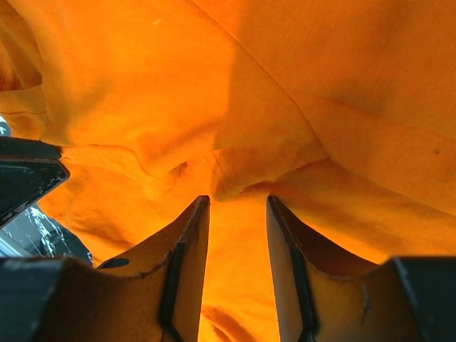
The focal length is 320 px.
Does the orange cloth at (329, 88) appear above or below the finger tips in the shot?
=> above
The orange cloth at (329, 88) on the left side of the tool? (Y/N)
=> N
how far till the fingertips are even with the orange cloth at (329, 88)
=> 6 mm
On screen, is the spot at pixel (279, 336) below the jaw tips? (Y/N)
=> Y
